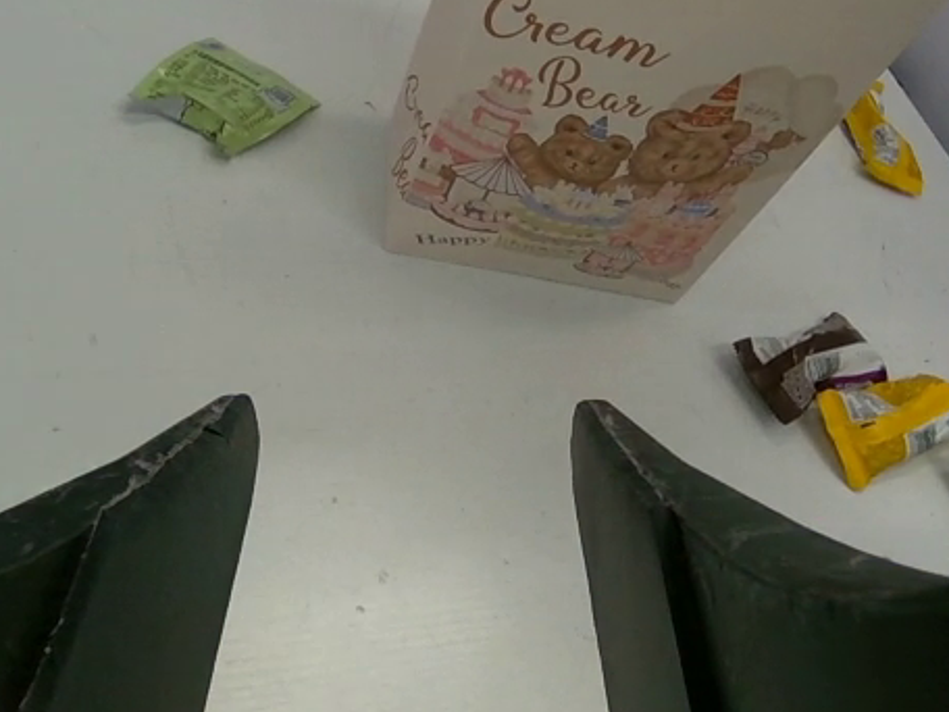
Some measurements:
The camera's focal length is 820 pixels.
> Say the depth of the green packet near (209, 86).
51.0 centimeters
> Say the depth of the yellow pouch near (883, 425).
52.7 centimeters
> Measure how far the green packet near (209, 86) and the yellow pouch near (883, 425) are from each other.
48.3 centimeters
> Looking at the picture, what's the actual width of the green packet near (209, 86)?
8.4 centimeters
